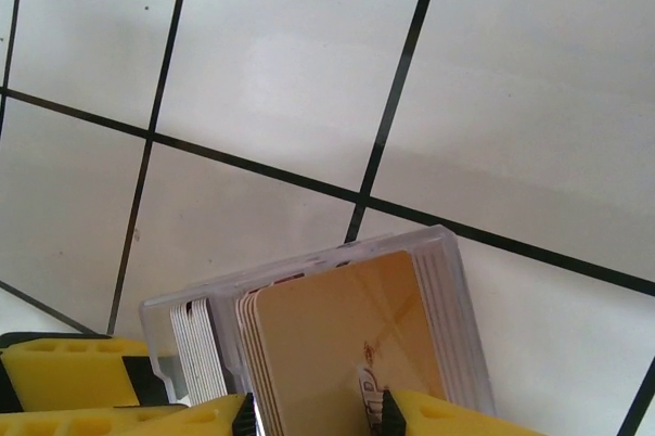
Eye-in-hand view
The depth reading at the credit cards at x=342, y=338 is 97 mm.
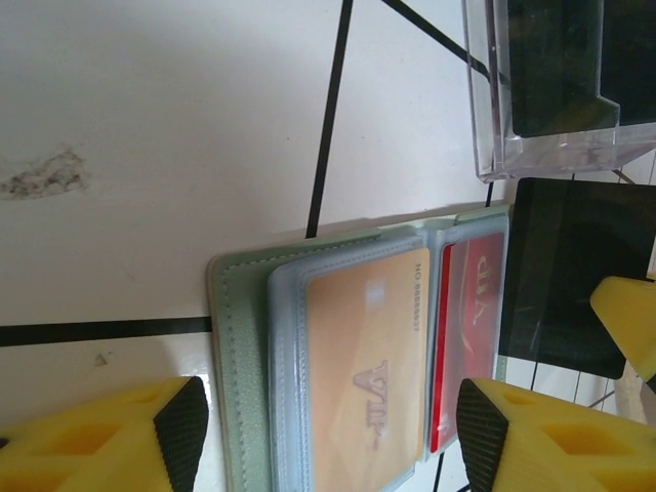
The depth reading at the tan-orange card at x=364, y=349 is 128 mm.
